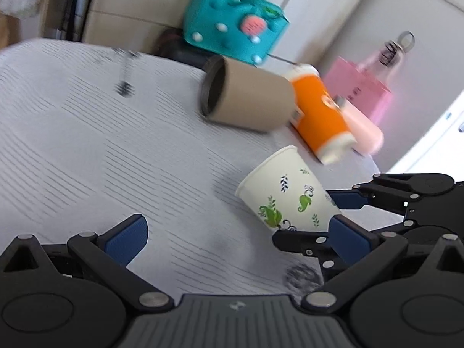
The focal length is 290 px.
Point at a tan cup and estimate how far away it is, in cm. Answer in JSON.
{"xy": [239, 94], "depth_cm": 29.9}
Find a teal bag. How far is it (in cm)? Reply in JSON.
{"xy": [228, 20], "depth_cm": 79.0}
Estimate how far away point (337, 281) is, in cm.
6.6
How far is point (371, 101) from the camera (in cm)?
94.2
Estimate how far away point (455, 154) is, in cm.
92.1
